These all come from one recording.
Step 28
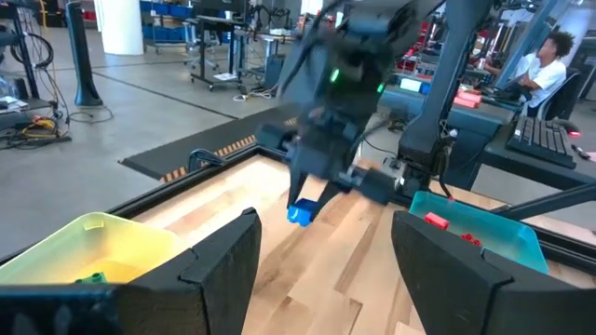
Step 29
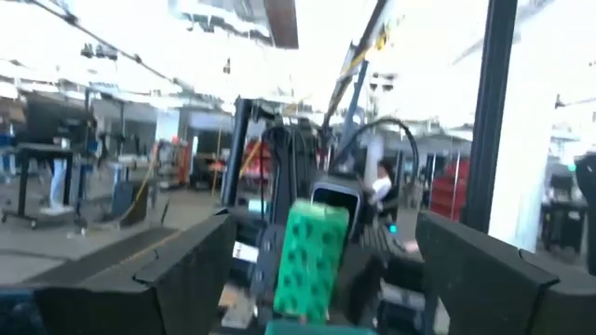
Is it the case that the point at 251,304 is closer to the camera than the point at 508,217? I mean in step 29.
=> yes
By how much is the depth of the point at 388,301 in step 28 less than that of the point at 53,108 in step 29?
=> 319.7 cm
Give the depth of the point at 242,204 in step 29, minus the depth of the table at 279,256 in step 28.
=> 67.9 cm
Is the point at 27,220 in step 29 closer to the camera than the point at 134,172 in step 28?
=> no
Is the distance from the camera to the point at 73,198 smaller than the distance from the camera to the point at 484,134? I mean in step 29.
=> no
